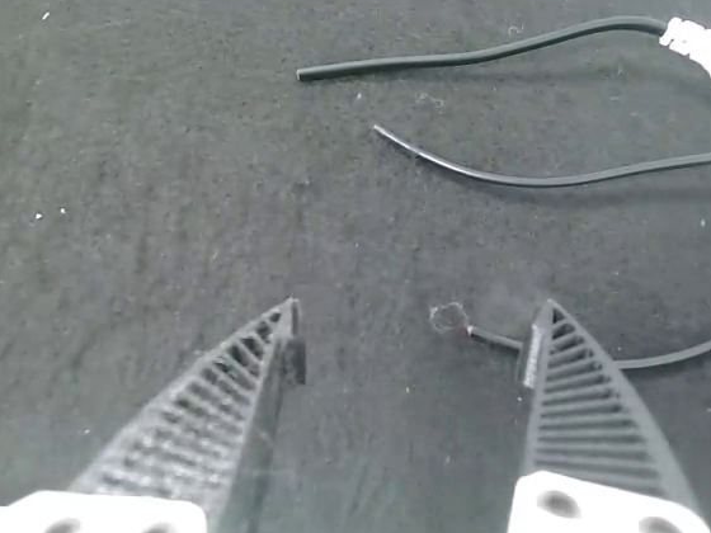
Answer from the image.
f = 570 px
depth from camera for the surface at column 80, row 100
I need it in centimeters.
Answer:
21.3
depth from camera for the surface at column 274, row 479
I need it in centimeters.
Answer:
16.7
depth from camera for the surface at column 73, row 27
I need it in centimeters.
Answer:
22.4
